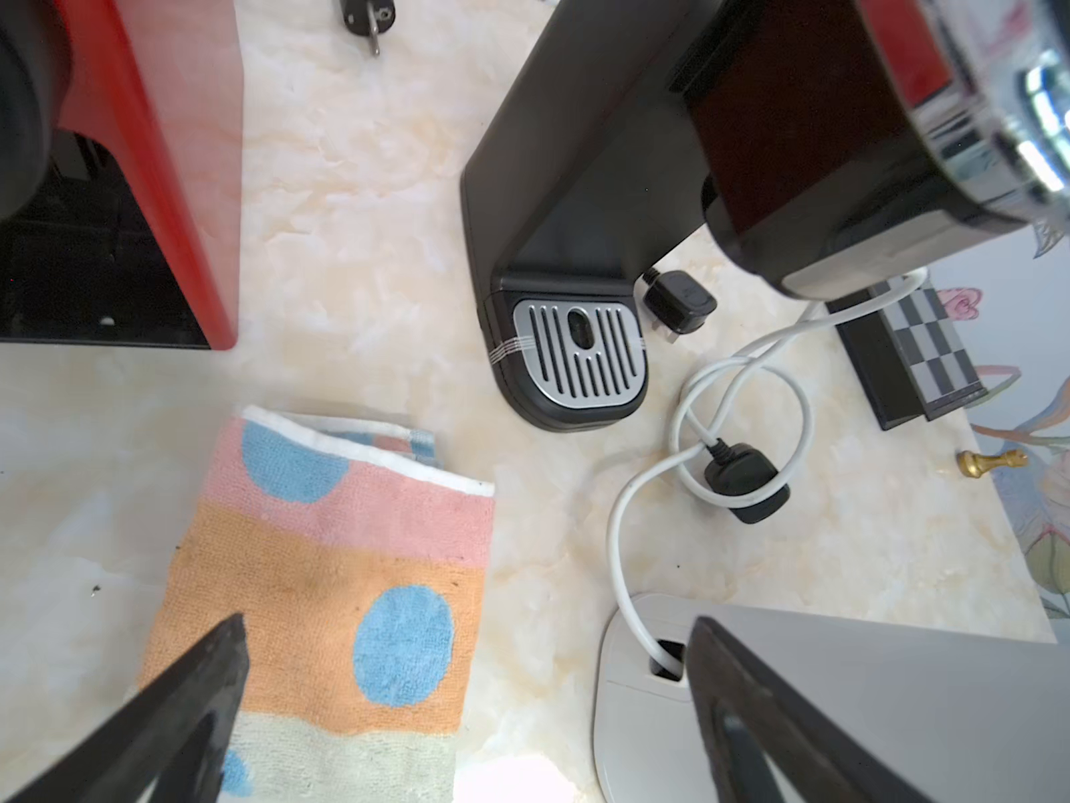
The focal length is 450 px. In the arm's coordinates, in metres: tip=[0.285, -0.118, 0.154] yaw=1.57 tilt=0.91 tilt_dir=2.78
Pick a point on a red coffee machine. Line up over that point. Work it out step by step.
Red coffee machine: at (37, 126)
Spot straight below the gripper: (368, 612)
Offset right in the image ≈ -0.090 m
Offset up in the image ≈ 0.085 m
Image right, in the arm's axes = (cos(yaw), sin(yaw)) = (cos(1.57), sin(1.57)) = (0.001, 1.000)
Image up, in the arm's axes = (-sin(yaw), cos(yaw)) = (-1.000, 0.001)
Move = offset right × image right + offset up × image up = -0.090 × (0.001, 1.000) + 0.085 × (-1.000, 0.001) = (-0.085, -0.090) m
Target = tip + move = (0.285, -0.118) + (-0.085, -0.090) = (0.200, -0.208) m
Distance to move = √((-0.085)² + (-0.090)²) = 0.124 m
Lined up already (within 0.02 m)? 0.124 ≥ 0.02, so no
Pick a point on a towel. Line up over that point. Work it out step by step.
Towel: at (336, 539)
Spot straight below the gripper: (368, 612)
Offset right in the image ≈ -0.015 m
Offset up in the image ≈ 0.026 m
Image right, in the arm's axes = (cos(yaw), sin(yaw)) = (cos(1.57), sin(1.57)) = (0.001, 1.000)
Image up, in the arm's axes = (-sin(yaw), cos(yaw)) = (-1.000, 0.001)
Move = offset right × image right + offset up × image up = -0.015 × (0.001, 1.000) + 0.026 × (-1.000, 0.001) = (-0.026, -0.015) m
Target = tip + move = (0.285, -0.118) + (-0.026, -0.015) = (0.259, -0.133) m
Distance to move = √((-0.026)² + (-0.015)²) = 0.030 m
Lined up already (within 0.02 m)? 0.030 ≥ 0.02, so no
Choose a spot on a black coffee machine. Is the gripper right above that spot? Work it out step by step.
Black coffee machine: at (861, 135)
Spot straight below the gripper: (368, 612)
Offset right in the image ≈ 0.098 m
Offset up in the image ≈ 0.121 m
Image right, in the arm's axes = (cos(yaw), sin(yaw)) = (cos(1.57), sin(1.57)) = (0.001, 1.000)
Image up, in the arm's axes = (-sin(yaw), cos(yaw)) = (-1.000, 0.001)
Move = offset right × image right + offset up × image up = 0.098 × (0.001, 1.000) + 0.121 × (-1.000, 0.001) = (-0.121, 0.098) m
Target = tip + move = (0.285, -0.118) + (-0.121, 0.098) = (0.164, -0.020) m
Distance to move = √((-0.121)² + 0.098²) = 0.156 m
Lined up (within 0.02 m)? 0.156 ≥ 0.02, so no
